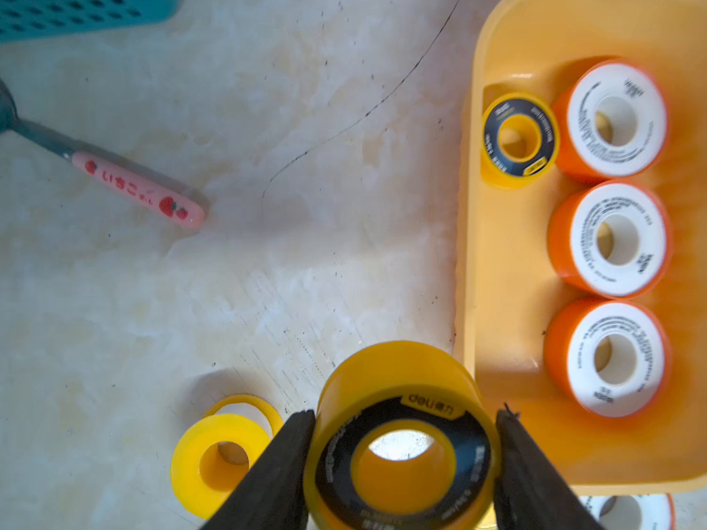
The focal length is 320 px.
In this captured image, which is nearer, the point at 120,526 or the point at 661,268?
the point at 661,268

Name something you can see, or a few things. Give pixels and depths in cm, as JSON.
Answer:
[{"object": "spoon", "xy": [136, 185], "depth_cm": 20.7}]

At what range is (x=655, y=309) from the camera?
188 mm

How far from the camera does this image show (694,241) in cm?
16.9

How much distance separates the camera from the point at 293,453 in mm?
81

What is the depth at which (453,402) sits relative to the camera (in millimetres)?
77

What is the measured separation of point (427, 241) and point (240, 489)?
0.547 feet

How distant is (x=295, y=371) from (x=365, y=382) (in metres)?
0.14

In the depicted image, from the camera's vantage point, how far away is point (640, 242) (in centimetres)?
17.6

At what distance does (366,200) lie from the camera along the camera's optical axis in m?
0.21

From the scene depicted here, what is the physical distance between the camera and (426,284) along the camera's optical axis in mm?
210

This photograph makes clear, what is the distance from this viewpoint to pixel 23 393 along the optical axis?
22.6 centimetres

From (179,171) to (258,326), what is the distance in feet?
0.34

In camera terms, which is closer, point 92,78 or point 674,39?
point 674,39

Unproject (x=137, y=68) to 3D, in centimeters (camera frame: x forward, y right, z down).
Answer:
(21.6, -13.4, -11.6)

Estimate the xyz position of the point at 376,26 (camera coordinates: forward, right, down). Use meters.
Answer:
(0.207, 0.016, -0.149)

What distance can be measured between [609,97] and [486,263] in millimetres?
122

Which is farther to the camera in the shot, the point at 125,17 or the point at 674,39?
the point at 125,17
